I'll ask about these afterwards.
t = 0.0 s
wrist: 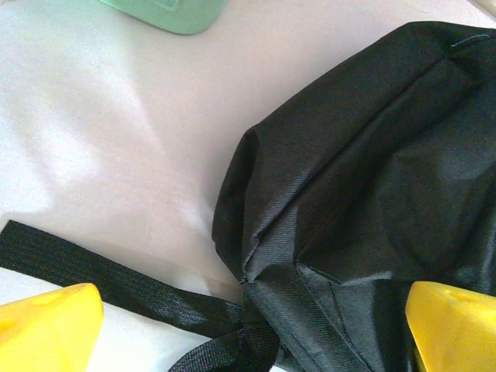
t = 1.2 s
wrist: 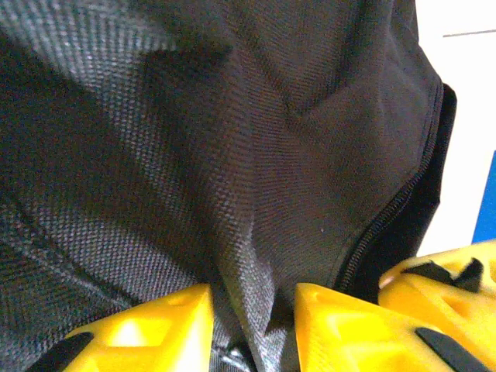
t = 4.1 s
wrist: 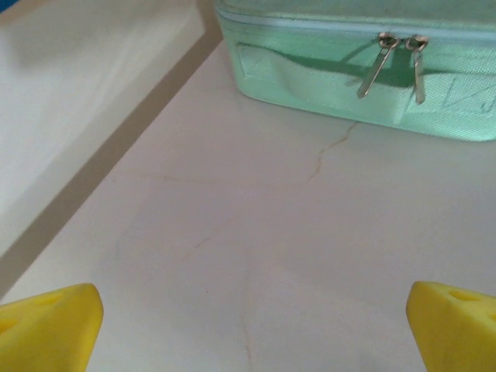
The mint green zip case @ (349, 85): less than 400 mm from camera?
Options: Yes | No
Yes

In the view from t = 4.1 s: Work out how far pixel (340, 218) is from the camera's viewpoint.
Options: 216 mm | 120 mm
216 mm

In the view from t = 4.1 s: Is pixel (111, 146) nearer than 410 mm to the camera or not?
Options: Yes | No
Yes

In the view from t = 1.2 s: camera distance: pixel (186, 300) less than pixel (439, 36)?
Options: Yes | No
Yes

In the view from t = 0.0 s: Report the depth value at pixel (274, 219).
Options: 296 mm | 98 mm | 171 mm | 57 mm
171 mm

